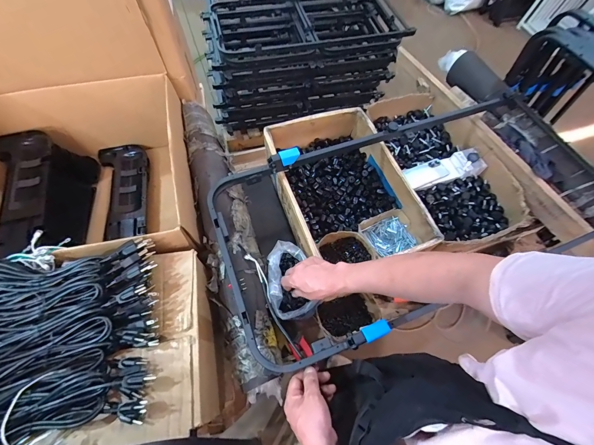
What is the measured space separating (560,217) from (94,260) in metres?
1.165

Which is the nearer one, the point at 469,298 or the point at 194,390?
the point at 469,298

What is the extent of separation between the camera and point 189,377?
52.8 cm

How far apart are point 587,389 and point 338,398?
574 millimetres

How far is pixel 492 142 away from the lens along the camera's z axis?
914 mm

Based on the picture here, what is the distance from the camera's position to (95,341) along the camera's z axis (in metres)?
0.533

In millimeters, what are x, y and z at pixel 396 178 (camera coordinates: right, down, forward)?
(301, -132, 865)

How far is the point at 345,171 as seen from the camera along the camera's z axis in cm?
98.2

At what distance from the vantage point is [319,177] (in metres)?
0.962

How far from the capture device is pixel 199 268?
0.671 meters

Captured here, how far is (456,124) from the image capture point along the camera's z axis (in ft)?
3.176

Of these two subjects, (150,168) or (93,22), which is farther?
(150,168)

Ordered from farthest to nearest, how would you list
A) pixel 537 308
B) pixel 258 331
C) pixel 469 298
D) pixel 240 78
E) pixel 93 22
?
1. pixel 240 78
2. pixel 93 22
3. pixel 258 331
4. pixel 469 298
5. pixel 537 308

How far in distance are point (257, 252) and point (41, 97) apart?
787mm

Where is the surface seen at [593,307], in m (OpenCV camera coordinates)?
(0.250, 0.072, 0.241)

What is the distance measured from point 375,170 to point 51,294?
2.919 ft

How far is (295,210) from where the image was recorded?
771 mm

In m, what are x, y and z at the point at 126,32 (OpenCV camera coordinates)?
(-0.444, -0.494, 0.743)

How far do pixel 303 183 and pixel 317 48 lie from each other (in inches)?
40.15

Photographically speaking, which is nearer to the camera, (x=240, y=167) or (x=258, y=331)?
(x=258, y=331)

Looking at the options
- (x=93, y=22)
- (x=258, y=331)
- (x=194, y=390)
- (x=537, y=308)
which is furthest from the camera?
(x=93, y=22)

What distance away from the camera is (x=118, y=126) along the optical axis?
963mm

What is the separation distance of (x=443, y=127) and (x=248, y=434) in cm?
147.7
